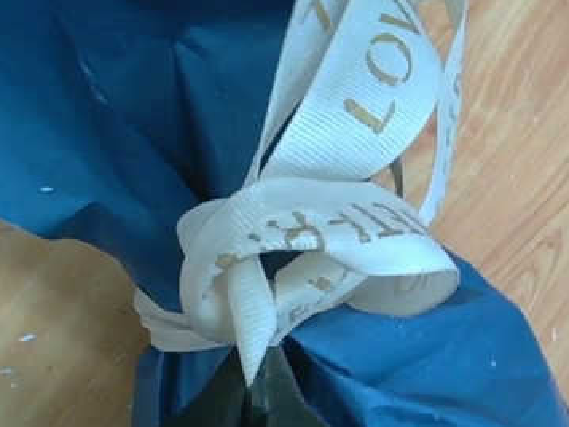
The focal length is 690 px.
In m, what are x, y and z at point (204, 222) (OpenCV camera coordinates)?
(-0.015, 0.002, 0.131)

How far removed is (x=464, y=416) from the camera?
0.565 ft

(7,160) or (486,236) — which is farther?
(486,236)

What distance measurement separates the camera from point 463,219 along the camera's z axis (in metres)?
0.275

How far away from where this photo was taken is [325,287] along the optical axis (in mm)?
134

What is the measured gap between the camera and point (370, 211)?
130 mm

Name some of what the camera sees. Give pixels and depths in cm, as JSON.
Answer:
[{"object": "cream ribbon", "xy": [365, 104], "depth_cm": 13.0}]

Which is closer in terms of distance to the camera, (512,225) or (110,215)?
(110,215)

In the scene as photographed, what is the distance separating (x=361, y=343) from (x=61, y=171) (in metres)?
0.089

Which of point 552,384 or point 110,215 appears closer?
point 110,215

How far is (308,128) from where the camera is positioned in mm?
128

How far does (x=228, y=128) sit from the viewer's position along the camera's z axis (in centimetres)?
16.1

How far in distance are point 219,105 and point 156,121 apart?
0.056 ft

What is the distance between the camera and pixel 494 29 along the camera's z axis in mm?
266

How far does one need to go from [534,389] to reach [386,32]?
4.57 inches

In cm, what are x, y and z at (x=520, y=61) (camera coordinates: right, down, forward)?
(9.4, -6.0, 27.6)

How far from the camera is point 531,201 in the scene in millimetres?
295

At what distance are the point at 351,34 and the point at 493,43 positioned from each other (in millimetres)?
156
